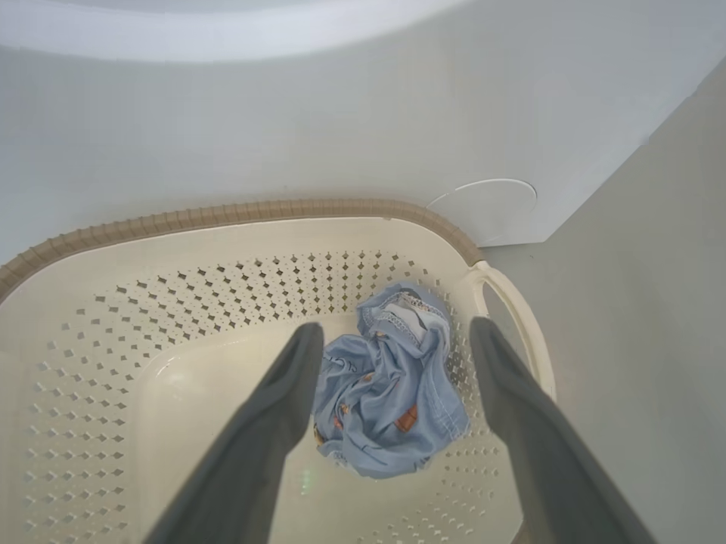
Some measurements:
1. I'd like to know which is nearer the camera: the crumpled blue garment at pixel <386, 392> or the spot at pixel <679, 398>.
the crumpled blue garment at pixel <386, 392>
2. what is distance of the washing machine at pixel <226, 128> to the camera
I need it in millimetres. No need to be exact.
approx. 197 millimetres
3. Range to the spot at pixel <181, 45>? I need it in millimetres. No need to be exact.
approx. 159 millimetres
